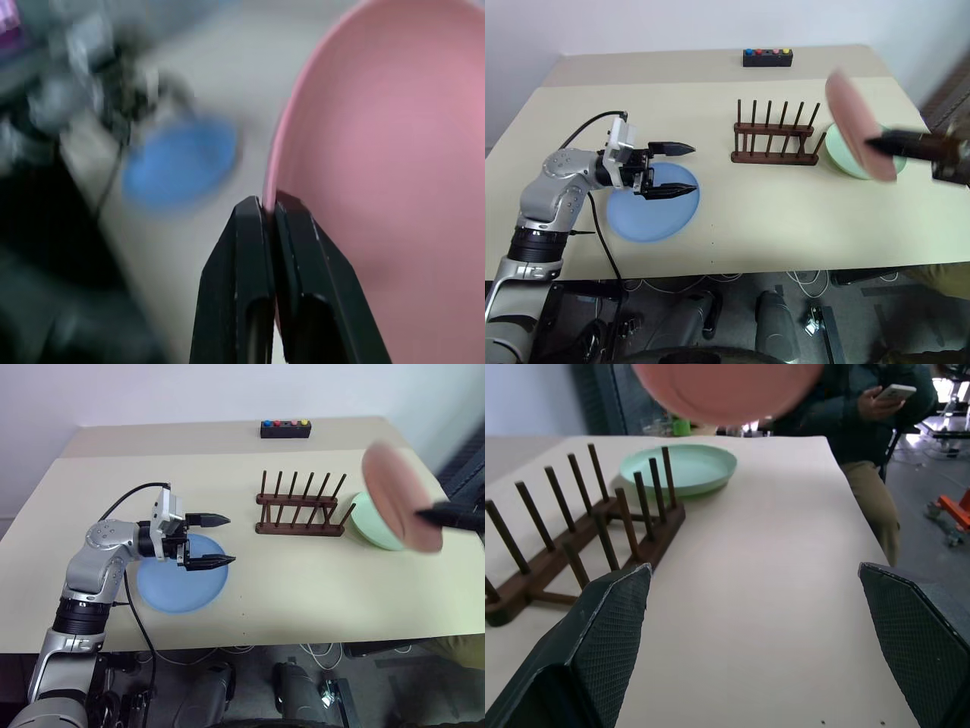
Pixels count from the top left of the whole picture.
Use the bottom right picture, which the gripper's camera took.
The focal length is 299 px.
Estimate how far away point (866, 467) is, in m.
0.95
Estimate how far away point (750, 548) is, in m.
0.34
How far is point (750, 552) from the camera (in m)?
0.33
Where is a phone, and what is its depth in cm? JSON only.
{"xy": [895, 392], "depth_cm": 77.9}
